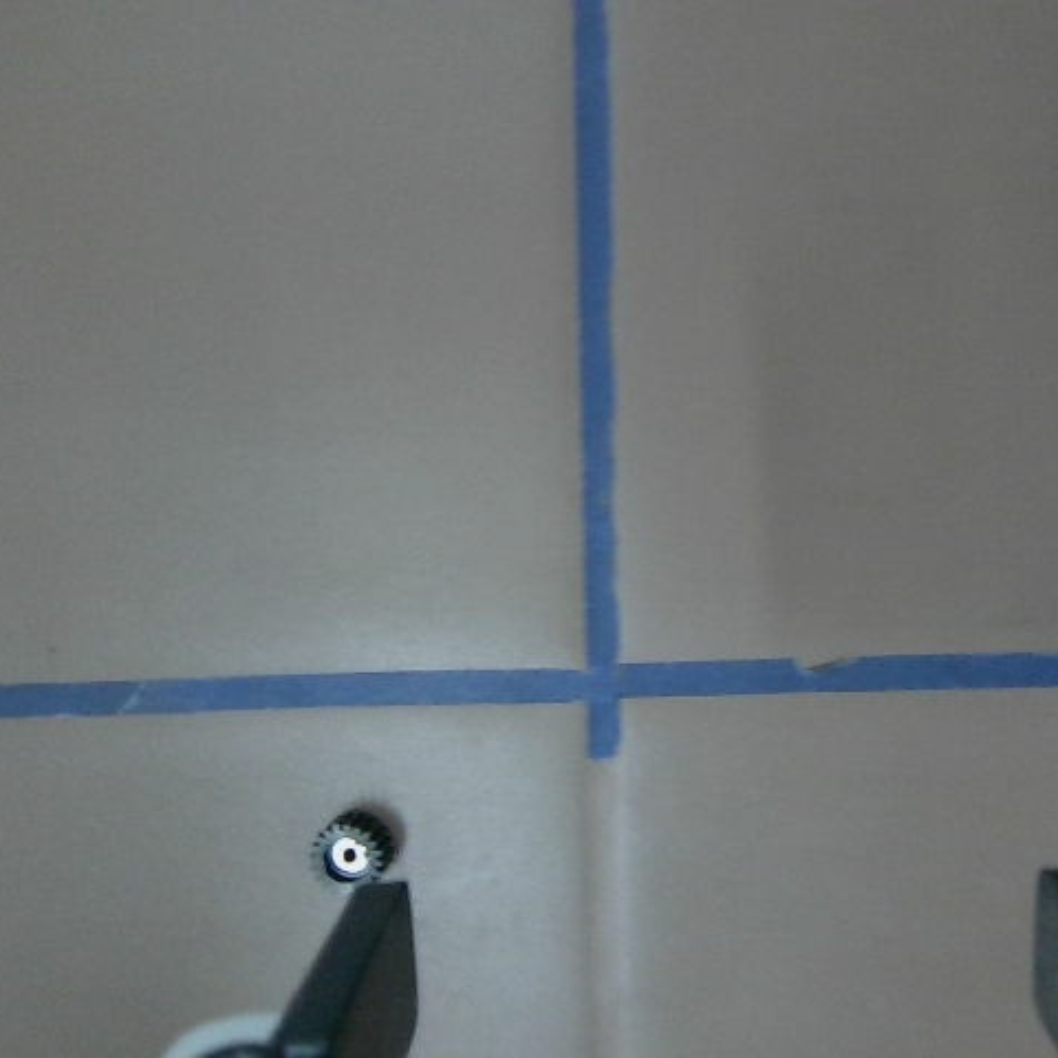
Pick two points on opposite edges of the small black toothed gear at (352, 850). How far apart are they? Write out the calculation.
Physical size ≈ 2.4 cm
Edges: (325, 878), (381, 822)
Apparent size = √((381 − 325)² + (878 − 822)²) = 79 px
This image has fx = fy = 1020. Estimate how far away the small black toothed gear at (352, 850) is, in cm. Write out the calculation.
Distance = focal length × physical size / apparent size = 1020 × 2.4 / 79 = 31.0 cm
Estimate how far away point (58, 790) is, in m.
0.308
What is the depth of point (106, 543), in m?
0.302
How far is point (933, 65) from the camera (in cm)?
27.4
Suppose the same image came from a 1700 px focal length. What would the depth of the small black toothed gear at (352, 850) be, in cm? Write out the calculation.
Distance = focal length × physical size / apparent size = 1700 × 2.4 / 79 = 51.6 cm
